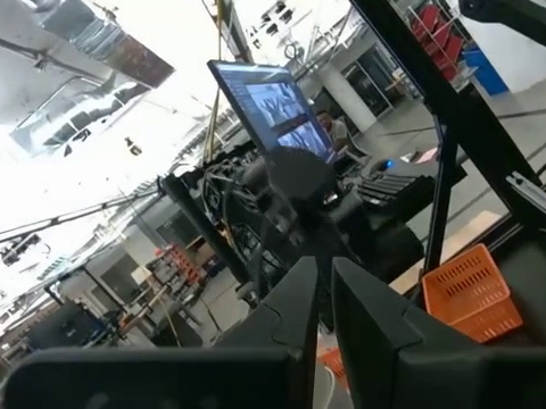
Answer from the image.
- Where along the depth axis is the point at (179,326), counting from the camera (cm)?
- 428.1 centimetres
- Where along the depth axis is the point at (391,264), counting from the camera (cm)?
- 103.0 centimetres
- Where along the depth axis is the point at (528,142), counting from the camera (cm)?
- 290.9 centimetres
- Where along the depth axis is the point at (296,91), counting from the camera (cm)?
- 141.0 centimetres
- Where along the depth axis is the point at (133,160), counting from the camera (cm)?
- 481.7 centimetres
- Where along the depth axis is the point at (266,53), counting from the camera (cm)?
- 520.6 centimetres
